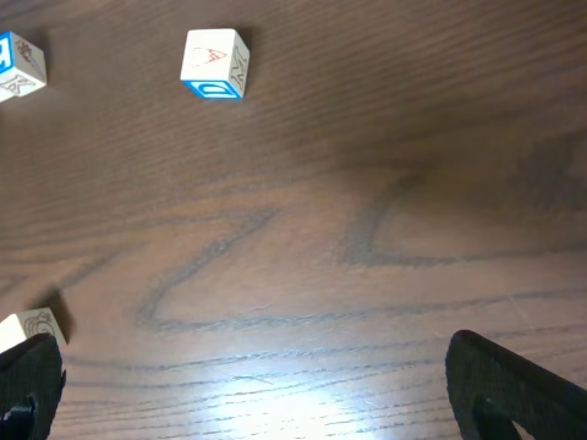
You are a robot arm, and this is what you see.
**Question:** Could you tell me whether the white block at column 215, row 66 would fit into a gap 3 inches wide?
**Answer:** Yes

**Question:** So how far away from us is the white block at column 215, row 66 in this picture, in inches? A rough figure will do.
**Answer:** 9 inches

**Question:** What distance is the blue-edged block at column 212, row 89 from the camera at, in inches? A rough figure will do.
**Answer:** 9 inches

